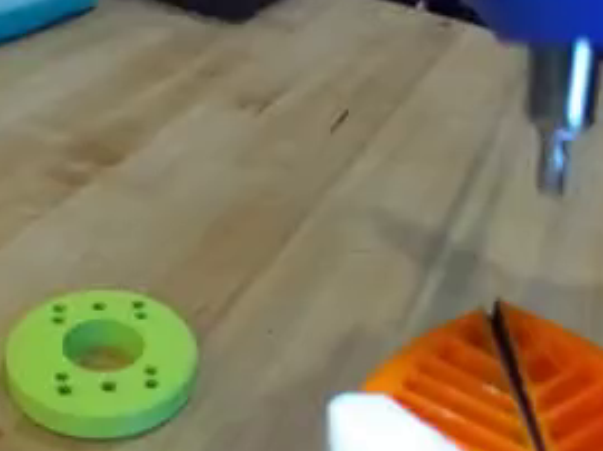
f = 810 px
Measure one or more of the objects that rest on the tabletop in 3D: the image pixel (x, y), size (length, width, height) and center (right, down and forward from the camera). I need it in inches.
1. green ring disc: [88, 365]; [3.4, 3.1, 0.8]; [-3.7, 2.7, 14.9] in

